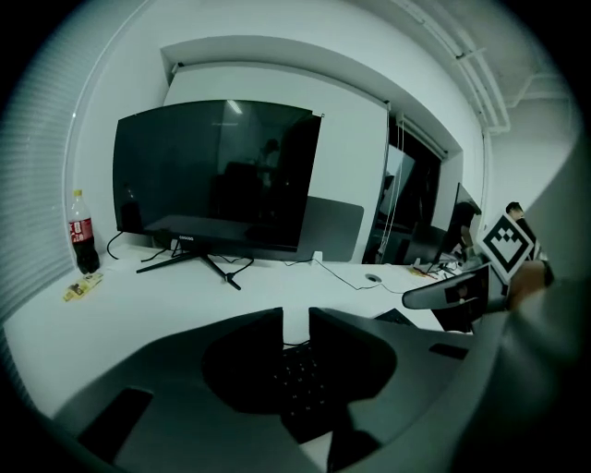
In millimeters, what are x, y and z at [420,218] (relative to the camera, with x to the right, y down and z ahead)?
(1228, -189, 1083)

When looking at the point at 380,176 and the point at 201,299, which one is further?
the point at 380,176

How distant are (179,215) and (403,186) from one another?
52.82 inches

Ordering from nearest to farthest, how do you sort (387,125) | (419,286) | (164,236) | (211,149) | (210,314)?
(210,314)
(211,149)
(164,236)
(419,286)
(387,125)

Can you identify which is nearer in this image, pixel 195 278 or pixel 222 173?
pixel 222 173

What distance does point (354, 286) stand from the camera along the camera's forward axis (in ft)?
1.375

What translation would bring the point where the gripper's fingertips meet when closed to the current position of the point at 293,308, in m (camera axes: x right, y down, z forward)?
(-0.011, 0.110, 0.194)

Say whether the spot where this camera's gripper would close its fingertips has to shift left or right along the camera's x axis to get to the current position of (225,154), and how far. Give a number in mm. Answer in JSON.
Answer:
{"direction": "left", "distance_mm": 166}

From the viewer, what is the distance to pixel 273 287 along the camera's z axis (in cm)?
36.9

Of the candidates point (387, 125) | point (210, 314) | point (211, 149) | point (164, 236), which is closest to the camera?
point (210, 314)

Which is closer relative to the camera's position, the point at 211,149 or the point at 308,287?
the point at 211,149

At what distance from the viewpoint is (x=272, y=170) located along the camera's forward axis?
30.3cm

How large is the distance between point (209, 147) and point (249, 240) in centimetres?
25.2

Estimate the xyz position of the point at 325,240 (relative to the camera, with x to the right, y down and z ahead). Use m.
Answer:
(0.116, 0.011, 0.515)

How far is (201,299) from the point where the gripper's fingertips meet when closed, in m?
0.286

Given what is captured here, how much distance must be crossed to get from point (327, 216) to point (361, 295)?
0.284 m

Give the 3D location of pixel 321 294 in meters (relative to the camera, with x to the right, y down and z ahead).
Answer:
(0.075, 0.156, 0.367)

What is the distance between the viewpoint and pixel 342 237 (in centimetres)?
52.3

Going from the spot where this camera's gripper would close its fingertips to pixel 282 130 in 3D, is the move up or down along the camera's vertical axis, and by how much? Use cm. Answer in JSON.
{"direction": "up", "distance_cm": 29.8}

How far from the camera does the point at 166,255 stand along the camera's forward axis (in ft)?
1.281

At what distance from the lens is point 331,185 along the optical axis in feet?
2.198

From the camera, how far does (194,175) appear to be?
0.913ft

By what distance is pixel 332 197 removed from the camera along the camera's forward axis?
0.687 m

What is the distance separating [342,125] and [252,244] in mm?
741

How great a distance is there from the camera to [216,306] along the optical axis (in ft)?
0.866

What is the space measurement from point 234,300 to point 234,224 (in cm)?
18.7

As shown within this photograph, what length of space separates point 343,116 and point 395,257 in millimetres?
1119
